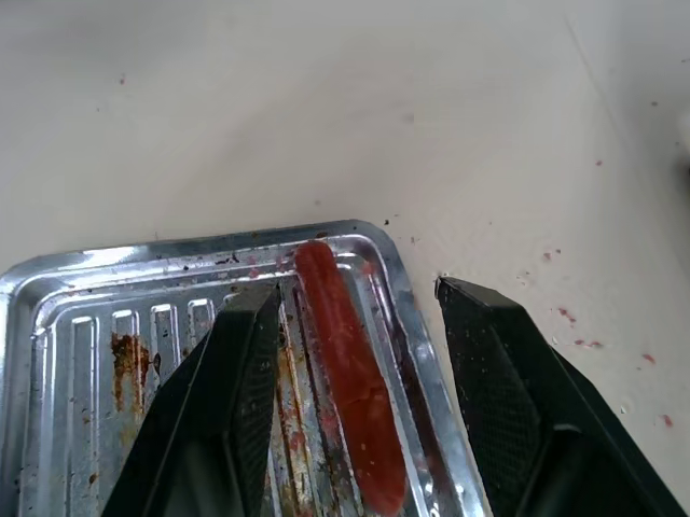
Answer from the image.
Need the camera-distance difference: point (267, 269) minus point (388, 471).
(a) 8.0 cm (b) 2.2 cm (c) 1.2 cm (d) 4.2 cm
(d)
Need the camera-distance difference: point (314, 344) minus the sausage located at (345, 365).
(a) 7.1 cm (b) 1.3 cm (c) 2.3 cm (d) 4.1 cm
(c)
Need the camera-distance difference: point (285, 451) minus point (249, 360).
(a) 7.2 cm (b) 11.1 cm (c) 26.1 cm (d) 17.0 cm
(a)
